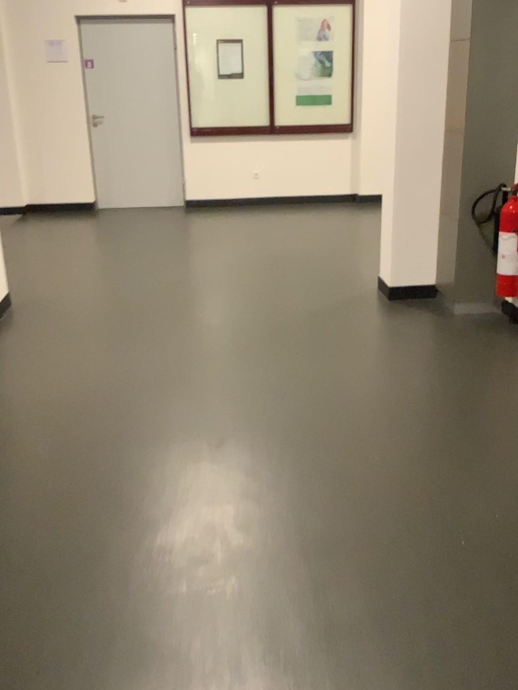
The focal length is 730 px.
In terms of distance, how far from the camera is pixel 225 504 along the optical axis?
260 cm

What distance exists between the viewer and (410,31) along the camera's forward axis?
4.18m

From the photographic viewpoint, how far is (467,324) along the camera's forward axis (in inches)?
167

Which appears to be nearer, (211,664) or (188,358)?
(211,664)

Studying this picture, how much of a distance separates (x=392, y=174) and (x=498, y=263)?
2.93 feet

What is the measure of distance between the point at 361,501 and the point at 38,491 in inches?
46.0

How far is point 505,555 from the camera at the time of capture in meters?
2.27

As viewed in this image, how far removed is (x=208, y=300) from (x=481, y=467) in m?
2.47

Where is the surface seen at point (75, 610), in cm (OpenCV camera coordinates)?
(-51, 74, 211)

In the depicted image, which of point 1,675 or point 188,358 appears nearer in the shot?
point 1,675

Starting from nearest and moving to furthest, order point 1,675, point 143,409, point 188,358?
point 1,675 → point 143,409 → point 188,358

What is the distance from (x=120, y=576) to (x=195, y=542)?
27cm

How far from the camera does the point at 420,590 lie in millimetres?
2136

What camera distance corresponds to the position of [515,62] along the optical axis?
3903mm

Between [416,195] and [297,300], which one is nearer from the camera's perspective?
[416,195]

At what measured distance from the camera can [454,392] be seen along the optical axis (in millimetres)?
3402

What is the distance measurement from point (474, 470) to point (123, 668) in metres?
1.46

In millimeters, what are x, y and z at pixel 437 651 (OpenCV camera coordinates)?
(462, 792, 1921)

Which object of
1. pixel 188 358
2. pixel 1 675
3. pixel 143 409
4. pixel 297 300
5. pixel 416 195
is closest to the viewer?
pixel 1 675

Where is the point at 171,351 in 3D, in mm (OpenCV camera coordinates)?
(-476, 34, 3986)

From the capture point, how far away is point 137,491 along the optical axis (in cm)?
269

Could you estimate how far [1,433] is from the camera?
10.4ft

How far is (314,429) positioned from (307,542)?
78 cm
